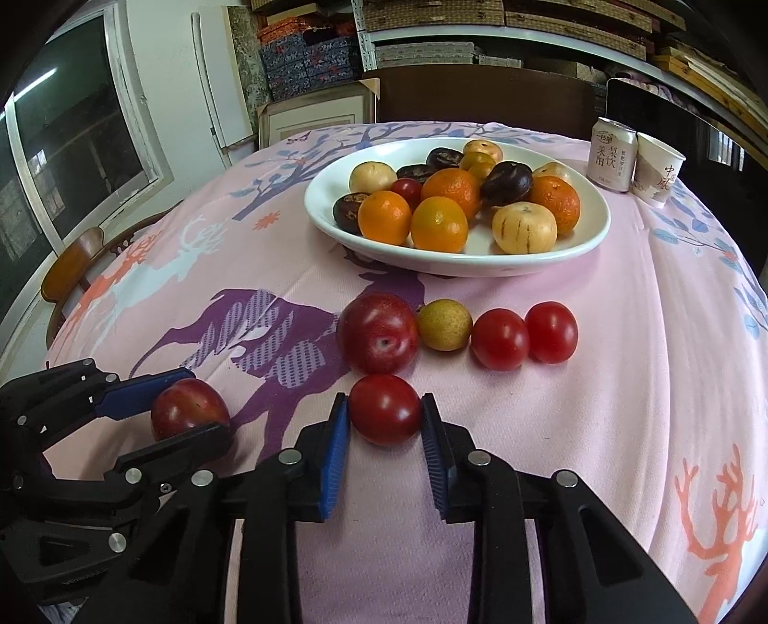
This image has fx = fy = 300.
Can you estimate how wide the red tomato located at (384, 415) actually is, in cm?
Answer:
around 2.9 cm
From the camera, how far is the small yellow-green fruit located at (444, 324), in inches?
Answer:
around 5.3 in
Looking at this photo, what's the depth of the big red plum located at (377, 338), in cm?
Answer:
around 12.4 cm
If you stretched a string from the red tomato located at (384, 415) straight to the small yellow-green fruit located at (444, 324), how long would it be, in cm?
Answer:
around 5.1 cm
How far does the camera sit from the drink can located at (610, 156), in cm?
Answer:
around 23.2 cm
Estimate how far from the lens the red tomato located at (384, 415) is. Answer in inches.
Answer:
around 4.2 in
